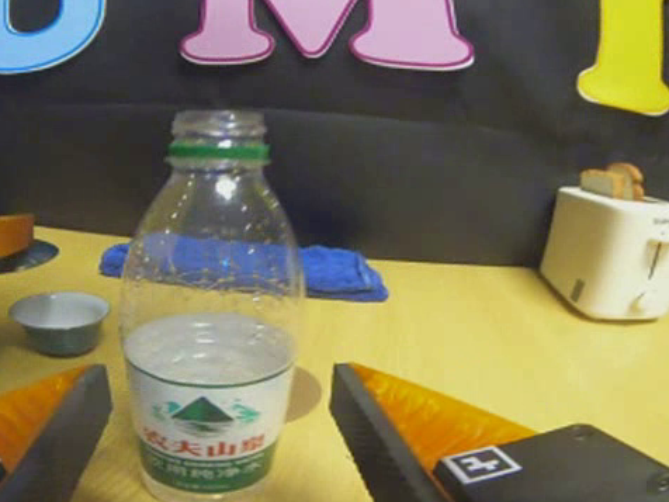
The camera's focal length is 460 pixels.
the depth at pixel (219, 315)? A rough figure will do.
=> around 15 cm
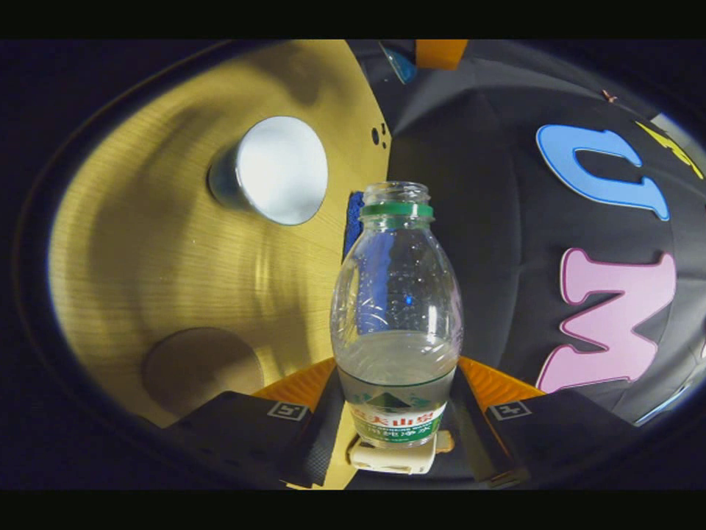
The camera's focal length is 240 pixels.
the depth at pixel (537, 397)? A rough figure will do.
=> around 6 cm
